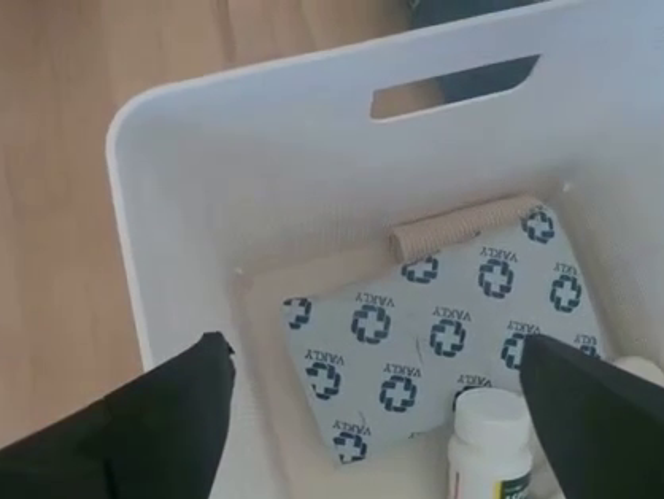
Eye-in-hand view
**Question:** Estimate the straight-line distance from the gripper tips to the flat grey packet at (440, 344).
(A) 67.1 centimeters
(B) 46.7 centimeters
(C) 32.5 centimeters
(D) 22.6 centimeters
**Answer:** D

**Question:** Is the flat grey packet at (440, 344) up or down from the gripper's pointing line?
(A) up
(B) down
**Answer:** B

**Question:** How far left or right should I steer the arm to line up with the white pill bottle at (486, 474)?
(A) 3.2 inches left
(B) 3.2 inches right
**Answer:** B

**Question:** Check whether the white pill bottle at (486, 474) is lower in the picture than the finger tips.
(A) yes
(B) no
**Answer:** A

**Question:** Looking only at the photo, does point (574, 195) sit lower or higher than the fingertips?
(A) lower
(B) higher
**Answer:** B

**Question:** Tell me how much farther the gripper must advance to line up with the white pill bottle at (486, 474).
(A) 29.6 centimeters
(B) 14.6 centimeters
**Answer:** B

